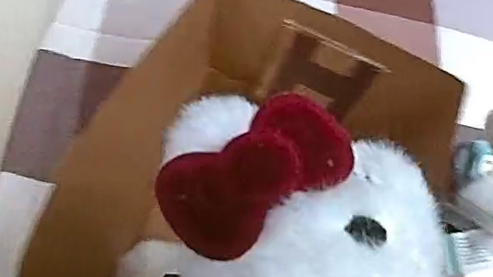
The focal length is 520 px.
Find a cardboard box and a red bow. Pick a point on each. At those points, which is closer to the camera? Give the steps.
Cardboard box: pixel (231, 32), depth ~ 29.0 cm
Red bow: pixel (216, 198), depth ~ 8.5 cm
Depths: 8.5 < 29.0
Answer: red bow
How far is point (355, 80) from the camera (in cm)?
28.5
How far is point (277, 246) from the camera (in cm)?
9.0
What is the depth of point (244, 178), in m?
0.084
